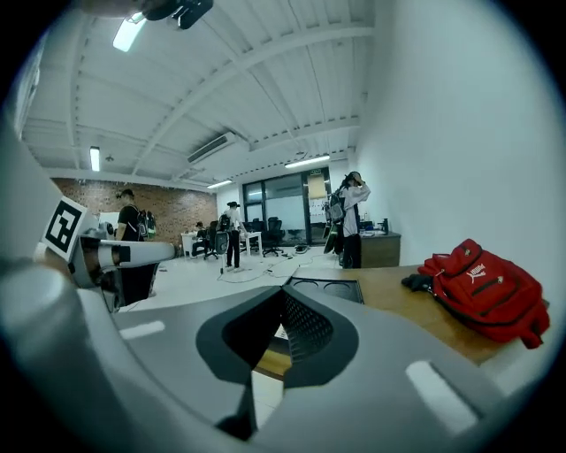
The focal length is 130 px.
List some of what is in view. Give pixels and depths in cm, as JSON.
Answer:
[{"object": "box", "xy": [323, 285], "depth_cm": 40.7}]

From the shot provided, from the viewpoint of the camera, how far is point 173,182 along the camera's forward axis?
12.376 ft

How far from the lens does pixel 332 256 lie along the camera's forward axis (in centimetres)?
296.1

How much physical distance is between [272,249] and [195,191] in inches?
148.17

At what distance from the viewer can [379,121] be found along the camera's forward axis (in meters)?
1.260

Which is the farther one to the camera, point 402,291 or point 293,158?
point 293,158

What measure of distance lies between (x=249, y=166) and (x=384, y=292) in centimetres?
441.8

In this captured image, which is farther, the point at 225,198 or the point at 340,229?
the point at 225,198

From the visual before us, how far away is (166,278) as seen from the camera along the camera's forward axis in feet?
7.063

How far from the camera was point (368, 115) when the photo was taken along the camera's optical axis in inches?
60.70

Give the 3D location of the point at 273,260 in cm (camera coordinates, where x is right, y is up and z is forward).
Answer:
(-25.1, -86.5, 302.5)

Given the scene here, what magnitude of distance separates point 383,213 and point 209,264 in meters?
3.784

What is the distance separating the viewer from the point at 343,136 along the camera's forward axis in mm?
2687

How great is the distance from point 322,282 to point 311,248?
11.511ft

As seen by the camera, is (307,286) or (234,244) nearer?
(307,286)

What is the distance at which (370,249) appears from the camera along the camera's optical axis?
1346mm

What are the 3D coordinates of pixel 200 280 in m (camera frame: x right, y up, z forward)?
(-1.563, -1.073, 2.139)

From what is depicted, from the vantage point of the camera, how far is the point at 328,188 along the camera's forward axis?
3.918 m
